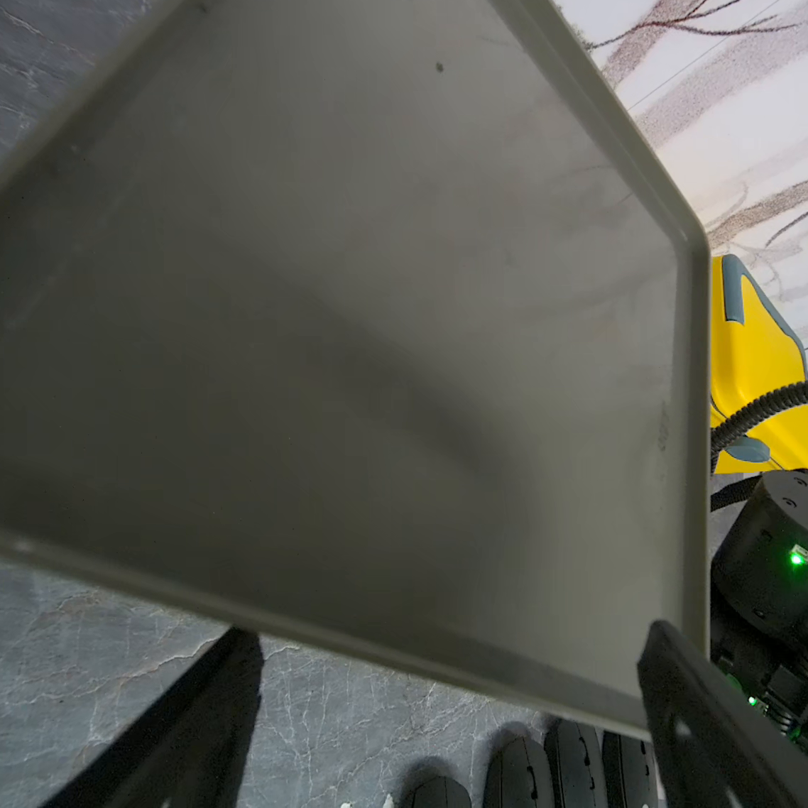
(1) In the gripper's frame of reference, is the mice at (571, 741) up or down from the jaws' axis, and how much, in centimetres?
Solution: 33.1 down
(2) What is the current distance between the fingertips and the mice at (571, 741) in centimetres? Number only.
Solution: 37.9
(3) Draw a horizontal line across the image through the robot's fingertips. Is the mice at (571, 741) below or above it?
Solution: below
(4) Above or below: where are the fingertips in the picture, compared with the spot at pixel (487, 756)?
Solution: above
